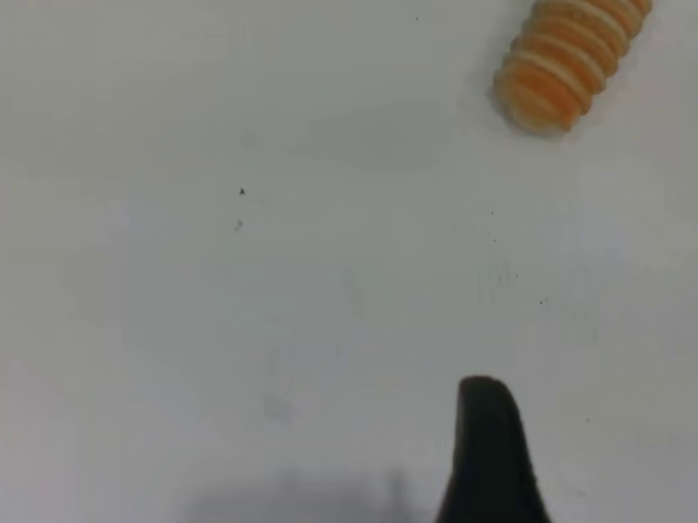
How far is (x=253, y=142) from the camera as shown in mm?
504

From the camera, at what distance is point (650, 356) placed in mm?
467

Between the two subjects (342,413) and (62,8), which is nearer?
(342,413)

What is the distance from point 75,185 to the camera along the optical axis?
0.50 meters

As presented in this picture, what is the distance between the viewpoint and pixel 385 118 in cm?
50.7

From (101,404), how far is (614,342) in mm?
297

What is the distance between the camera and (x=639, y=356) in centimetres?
46.7

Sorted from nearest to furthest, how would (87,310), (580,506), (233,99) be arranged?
1. (580,506)
2. (87,310)
3. (233,99)

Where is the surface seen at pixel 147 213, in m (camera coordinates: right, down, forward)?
(-0.122, -0.029, 0.492)

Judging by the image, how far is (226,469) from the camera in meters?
0.45

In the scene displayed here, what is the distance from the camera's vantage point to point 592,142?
0.50m

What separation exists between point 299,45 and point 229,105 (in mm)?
61

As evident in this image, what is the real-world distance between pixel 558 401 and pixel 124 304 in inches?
10.15

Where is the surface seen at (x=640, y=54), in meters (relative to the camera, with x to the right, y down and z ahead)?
(0.187, -0.133, 0.517)

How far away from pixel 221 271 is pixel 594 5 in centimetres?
27.5

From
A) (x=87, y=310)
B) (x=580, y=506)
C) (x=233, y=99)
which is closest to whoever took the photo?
(x=580, y=506)

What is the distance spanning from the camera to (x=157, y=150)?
503mm

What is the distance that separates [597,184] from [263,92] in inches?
8.52

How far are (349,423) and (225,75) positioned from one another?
0.23 m

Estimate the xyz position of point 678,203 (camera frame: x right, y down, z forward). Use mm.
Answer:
(201, -36, 491)

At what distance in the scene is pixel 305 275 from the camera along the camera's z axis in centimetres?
48.1

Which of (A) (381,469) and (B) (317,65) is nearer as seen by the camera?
(A) (381,469)

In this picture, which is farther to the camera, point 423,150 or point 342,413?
point 423,150
